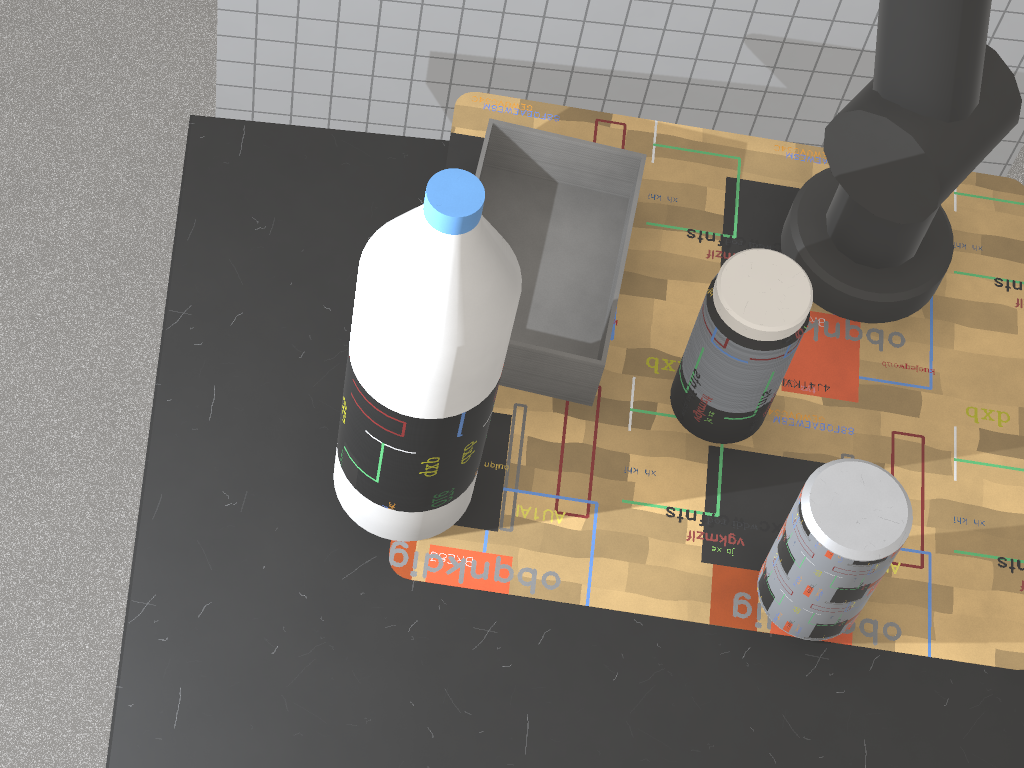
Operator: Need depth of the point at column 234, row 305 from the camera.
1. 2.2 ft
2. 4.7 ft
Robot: 2.
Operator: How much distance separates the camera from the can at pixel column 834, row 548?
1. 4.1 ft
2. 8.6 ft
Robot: 1.
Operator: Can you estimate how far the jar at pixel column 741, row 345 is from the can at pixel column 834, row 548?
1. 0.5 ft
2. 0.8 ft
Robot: 1.
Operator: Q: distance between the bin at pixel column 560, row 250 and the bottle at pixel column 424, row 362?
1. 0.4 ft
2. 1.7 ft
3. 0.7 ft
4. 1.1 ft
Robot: 4.
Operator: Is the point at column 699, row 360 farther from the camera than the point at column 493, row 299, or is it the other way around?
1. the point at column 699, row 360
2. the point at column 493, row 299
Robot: 1.
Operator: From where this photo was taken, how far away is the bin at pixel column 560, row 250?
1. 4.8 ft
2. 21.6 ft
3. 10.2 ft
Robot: 1.
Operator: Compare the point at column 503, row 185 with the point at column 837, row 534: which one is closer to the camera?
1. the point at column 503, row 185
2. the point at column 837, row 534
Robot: 2.
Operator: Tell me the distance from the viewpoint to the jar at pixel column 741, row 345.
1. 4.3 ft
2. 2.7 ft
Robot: 1.
